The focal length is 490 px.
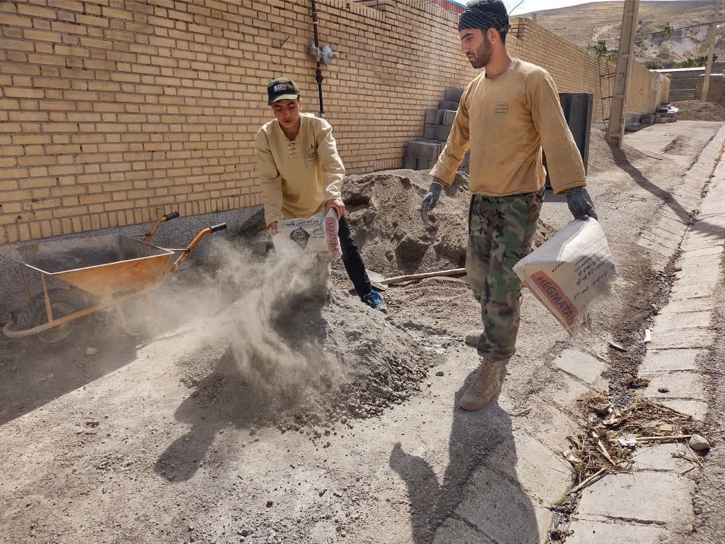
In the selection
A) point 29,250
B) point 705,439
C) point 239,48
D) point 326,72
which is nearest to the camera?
point 705,439

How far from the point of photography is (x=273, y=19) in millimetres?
5884

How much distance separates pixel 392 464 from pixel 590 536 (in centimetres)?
95

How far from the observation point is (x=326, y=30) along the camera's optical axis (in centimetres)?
674

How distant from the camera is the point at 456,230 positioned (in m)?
5.75

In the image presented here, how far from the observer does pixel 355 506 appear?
2289mm

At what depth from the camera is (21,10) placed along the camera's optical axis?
3879mm

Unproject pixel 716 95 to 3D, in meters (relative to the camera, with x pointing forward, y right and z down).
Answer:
(34.30, 24.73, -12.34)

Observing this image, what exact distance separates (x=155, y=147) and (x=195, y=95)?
2.42ft

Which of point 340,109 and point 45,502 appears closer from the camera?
point 45,502

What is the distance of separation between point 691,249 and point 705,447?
4787 millimetres

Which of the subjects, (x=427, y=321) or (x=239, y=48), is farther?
(x=239, y=48)

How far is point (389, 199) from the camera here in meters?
6.32

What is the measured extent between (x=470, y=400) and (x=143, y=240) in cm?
350

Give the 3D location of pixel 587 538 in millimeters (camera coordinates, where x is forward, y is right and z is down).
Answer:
(2183, 1001, 1184)

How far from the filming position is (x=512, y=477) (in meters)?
2.49

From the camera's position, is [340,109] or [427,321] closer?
[427,321]

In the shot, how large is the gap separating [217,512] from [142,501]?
386 millimetres

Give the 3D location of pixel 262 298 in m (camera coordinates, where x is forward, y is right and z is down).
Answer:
(3.50, -0.72, 0.19)

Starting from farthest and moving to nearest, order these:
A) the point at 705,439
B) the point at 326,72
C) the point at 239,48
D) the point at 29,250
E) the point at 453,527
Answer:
the point at 326,72
the point at 239,48
the point at 29,250
the point at 705,439
the point at 453,527

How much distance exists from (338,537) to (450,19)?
31.9ft

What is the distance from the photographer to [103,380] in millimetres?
3396

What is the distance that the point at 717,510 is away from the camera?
7.01 feet
